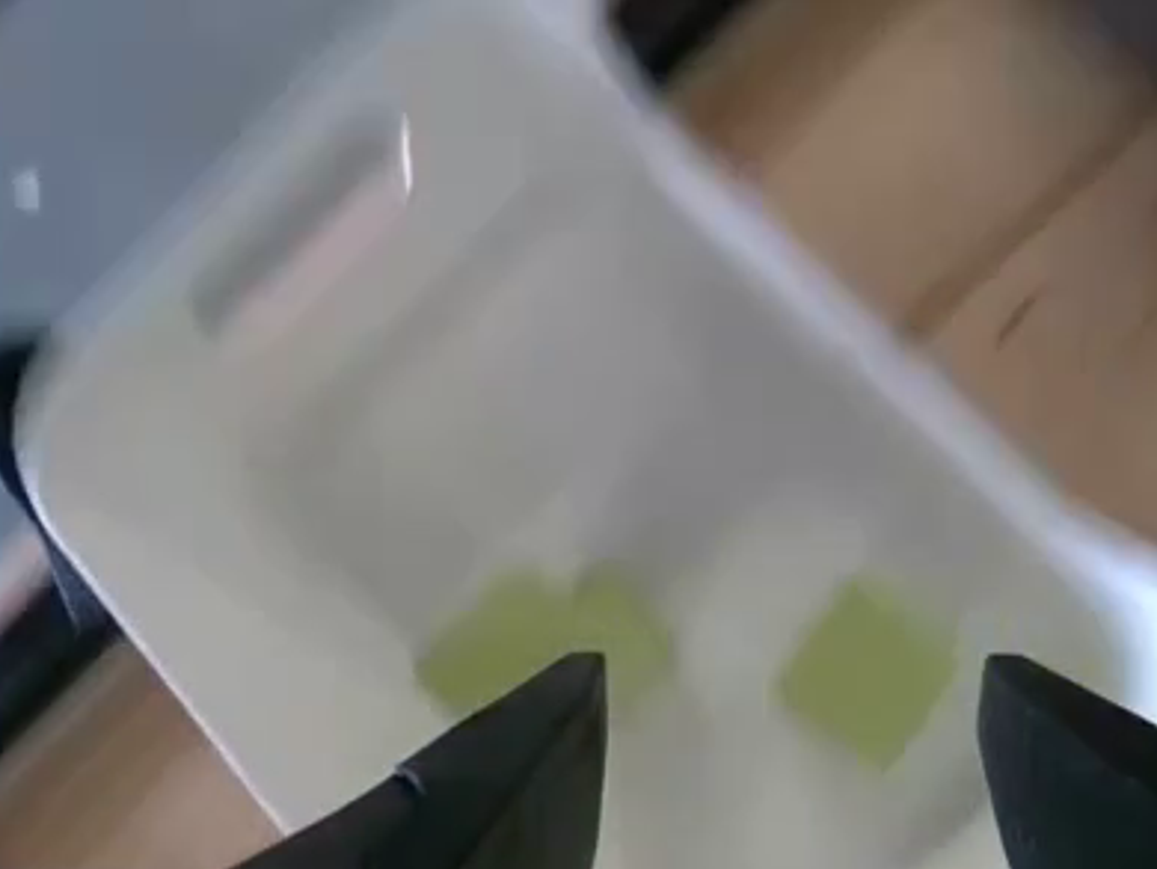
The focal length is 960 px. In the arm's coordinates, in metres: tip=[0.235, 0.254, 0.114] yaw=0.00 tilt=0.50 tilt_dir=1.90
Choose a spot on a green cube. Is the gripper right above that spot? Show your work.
Green cube: at (870, 665)
Going straight down, the gripper lands at: (851, 680)
Error right in the picture ≈ 0.004 m
Error up in the picture ≈ 0.003 m
Picture right, in the arm's axes = (cos(yaw), sin(yaw)) = (cos(0.00), sin(0.00)) = (1.000, 0.000)
Picture up, in the arm's axes = (-sin(yaw), cos(yaw)) = (0.000, 1.000)
Move = error right · picture right + error up · picture up = 0.004 · (1.000, 0.000) + 0.003 · (0.000, 1.000) = (0.004, 0.003) m
Goal = tip + move = (0.235, 0.254) + (0.004, 0.003) = (0.239, 0.257) m
Length of the move = √(0.004² + 0.003²) = 0.005 m
Lined up (within 0.02 m)? 0.005 < 0.02, so yes
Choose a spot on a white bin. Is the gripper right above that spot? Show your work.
White bin: at (473, 360)
Going straight down, the gripper lands at: (851, 680)
Error right in the picture ≈ -0.096 m
Error up in the picture ≈ 0.081 m
Picture right, in the arm's axes = (cos(yaw), sin(yaw)) = (cos(0.00), sin(0.00)) = (1.000, 0.000)
Picture up, in the arm's axes = (-sin(yaw), cos(yaw)) = (0.000, 1.000)
Move = error right · picture right + error up · picture up = -0.096 · (1.000, 0.000) + 0.081 · (0.000, 1.000) = (-0.096, 0.081) m
Goal = tip + move = (0.235, 0.254) + (-0.096, 0.081) = (0.139, 0.335) m
Length of the move = √((-0.096)² + 0.081²) = 0.126 m
Lined up (within 0.02 m)? 0.126 ≥ 0.02, so no
